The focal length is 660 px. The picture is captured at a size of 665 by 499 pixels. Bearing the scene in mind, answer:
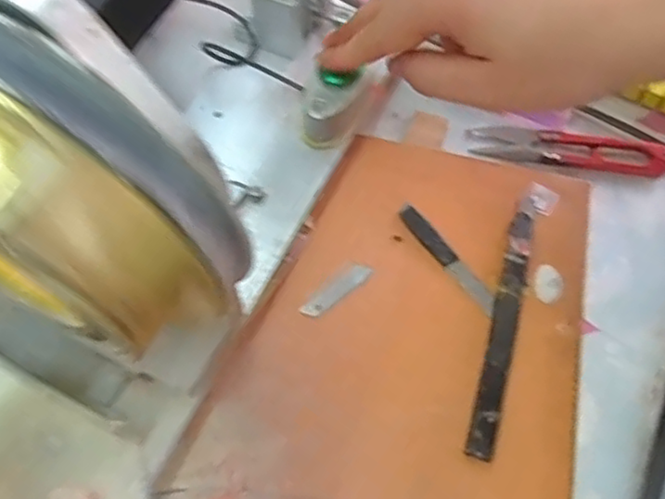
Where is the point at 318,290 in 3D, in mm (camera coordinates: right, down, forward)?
(-7, 20, 332)

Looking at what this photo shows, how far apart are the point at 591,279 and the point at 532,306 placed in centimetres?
3.6

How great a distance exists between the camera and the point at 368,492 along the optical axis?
292 millimetres

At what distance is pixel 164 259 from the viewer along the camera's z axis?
5.92 inches

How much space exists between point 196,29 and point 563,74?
0.733 feet

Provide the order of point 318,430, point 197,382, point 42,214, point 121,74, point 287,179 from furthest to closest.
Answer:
point 287,179, point 318,430, point 197,382, point 121,74, point 42,214

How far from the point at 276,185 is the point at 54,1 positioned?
0.654 feet

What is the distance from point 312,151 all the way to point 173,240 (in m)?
0.201

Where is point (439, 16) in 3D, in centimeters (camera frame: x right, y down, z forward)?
(4.2, -9.3, 26.0)

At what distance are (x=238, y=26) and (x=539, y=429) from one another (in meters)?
0.266

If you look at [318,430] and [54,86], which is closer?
[54,86]

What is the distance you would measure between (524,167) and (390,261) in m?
0.095

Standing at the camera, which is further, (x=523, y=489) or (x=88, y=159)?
(x=523, y=489)

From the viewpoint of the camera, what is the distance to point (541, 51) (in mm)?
249

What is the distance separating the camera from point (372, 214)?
35.1cm

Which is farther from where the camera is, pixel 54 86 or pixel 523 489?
pixel 523 489

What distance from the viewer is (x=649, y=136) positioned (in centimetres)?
37.2

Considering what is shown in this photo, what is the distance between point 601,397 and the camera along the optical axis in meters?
0.315

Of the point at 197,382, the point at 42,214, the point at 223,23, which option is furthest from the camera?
the point at 223,23

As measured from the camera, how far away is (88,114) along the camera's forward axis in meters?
0.140

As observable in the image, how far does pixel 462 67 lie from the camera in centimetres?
27.0

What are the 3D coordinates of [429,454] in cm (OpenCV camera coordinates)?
(4.3, 9.0, 30.1)

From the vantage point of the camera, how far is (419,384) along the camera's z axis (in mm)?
316
